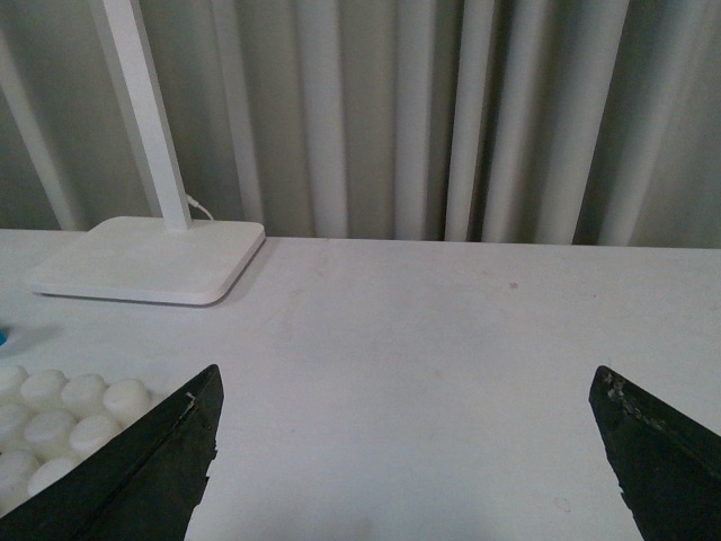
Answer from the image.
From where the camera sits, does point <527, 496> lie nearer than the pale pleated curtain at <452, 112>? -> yes
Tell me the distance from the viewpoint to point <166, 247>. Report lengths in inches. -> 20.2 in
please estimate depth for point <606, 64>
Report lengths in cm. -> 42.9 cm
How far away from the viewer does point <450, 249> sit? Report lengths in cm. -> 53.5 cm
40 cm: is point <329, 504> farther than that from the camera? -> no
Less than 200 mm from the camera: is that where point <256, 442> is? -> no
